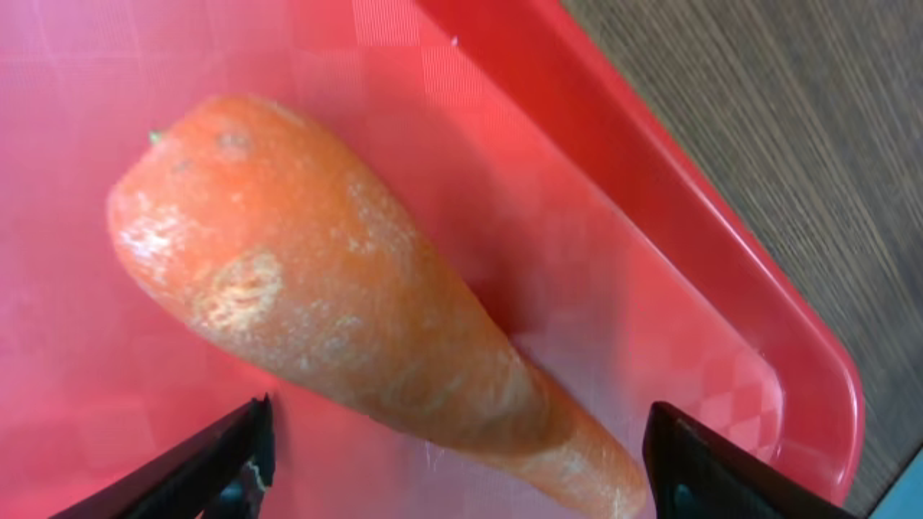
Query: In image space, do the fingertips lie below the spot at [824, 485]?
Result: No.
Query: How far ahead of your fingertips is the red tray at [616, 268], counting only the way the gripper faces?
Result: Along the tool axis, the red tray sits beyond the tool tip by 3.8 cm.
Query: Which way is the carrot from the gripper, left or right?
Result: Horizontally, the carrot is offset from the gripper to the left.
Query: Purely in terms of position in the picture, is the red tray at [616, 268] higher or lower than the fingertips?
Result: The red tray at [616, 268] is higher in the picture.
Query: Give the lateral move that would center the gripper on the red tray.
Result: The side-to-side move that centers the gripper on the red tray is 4.1 cm to the right.
